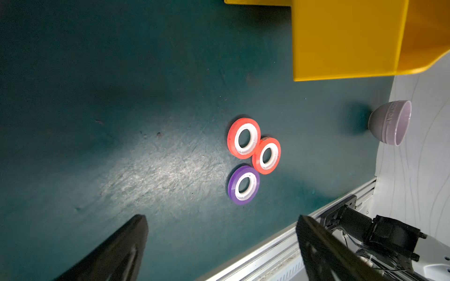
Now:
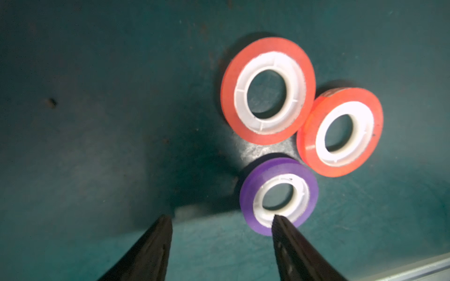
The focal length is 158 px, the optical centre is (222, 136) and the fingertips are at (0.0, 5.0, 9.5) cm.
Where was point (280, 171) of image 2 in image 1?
[246, 171]
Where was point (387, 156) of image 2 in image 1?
[282, 166]
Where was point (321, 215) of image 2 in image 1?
[259, 195]
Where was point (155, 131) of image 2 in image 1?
[200, 151]
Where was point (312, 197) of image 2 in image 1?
[257, 185]
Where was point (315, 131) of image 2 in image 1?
[259, 154]
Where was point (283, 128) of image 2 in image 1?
[249, 152]
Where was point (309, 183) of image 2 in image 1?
[256, 177]
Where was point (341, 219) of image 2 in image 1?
[267, 197]
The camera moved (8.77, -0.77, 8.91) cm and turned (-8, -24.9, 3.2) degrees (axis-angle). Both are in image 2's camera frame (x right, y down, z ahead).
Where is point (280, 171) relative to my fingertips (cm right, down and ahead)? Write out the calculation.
Same point in image 1: (246, 171)
Lens distortion: small
With the camera's turn undone = (246, 171) rotated by (8, 24.9, -3.2) degrees = (327, 149)
Parallax in x = 327 - 280 = 47 px
Pixels from centre = 327 - 222 = 105 px
Depth = (focal length × move right - pixels from centre × move ahead) / parallax = (158 × 8.77 - 105 × 8.91) / 47 = (1385.66 - 935.55) / 47 = 450.11 / 47 = 9.6 cm
Right of the camera = (x - centre x) × depth / focal length = (280 - 222) × 9.6 / 158 = 3.5 cm
Down from the camera = (y - centre y) × depth / focal length = (171 - 136) × 9.6 / 158 = 2.1 cm
Offset = (right, down, depth) - fingertips = (3.5, 2.1, 9.6) - (0.0, 5.0, 9.5) = (3.5, -2.9, 0.1) cm
Between the fingers? no
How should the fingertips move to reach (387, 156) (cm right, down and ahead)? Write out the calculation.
Same point in image 1: (282, 166)
Lens distortion: small, but non-square pixels can throw off triangulation
Estimated depth ≈ 11.2 cm
Right of the camera = (x - centre x) × depth / focal length = (387 - 222) × 11.2 / 158 = 11.7 cm
Down from the camera = (y - centre y) × depth / focal length = (156 - 136) × 11.2 / 158 = 1.4 cm
Offset = (right, down, depth) - fingertips = (11.7, 1.4, 11.2) - (0.0, 5.0, 9.5) = (11.7, -3.6, 1.7) cm
Between the fingers? no
